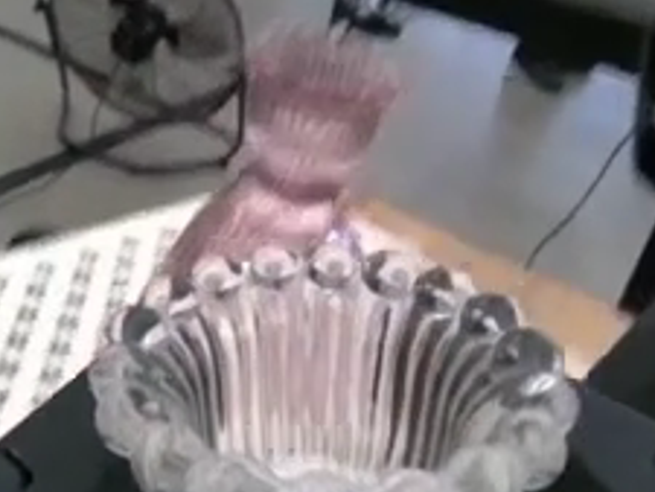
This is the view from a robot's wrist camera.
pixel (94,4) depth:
90in
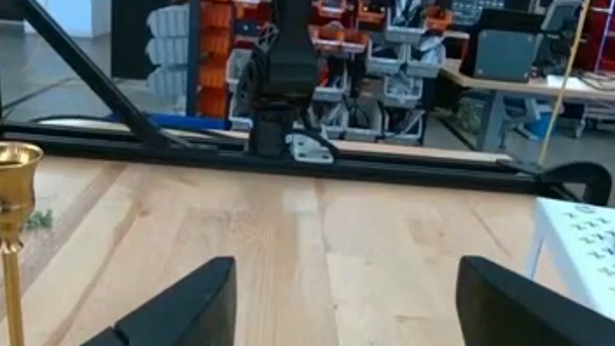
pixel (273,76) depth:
27in
